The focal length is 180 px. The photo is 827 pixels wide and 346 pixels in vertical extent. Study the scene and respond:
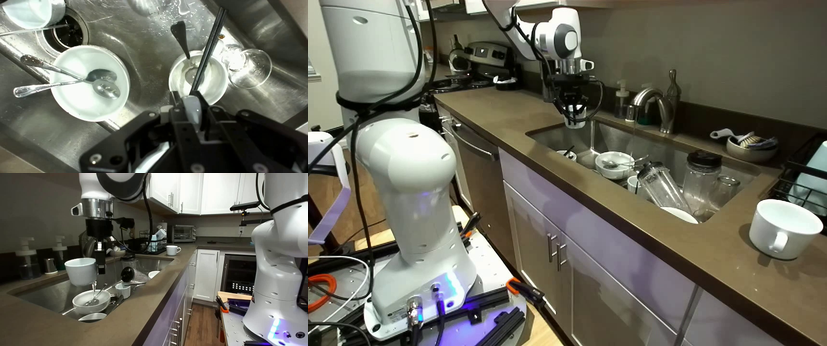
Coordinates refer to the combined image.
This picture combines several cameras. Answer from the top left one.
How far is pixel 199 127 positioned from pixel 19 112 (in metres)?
0.441

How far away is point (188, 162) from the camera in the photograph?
7.1cm

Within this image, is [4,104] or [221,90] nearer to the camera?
[221,90]

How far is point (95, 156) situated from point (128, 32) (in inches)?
13.38

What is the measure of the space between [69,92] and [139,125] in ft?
1.075

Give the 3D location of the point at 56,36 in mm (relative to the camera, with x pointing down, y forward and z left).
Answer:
(-116, 401, 224)

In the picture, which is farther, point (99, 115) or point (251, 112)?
point (99, 115)

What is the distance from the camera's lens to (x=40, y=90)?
1.158 ft

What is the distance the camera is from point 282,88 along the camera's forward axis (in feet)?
1.055

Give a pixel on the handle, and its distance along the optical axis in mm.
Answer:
(193, 113), 137 mm

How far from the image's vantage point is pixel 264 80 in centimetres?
32.5

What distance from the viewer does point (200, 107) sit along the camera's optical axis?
0.139 metres

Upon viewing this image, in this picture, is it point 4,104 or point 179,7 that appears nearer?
point 179,7

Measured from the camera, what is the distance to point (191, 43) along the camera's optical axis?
15.15 inches

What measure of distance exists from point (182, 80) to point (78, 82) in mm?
224

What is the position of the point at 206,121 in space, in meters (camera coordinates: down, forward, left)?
(0.025, 0.130, -0.038)

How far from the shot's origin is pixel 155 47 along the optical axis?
39.2cm

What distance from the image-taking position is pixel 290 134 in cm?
9.7
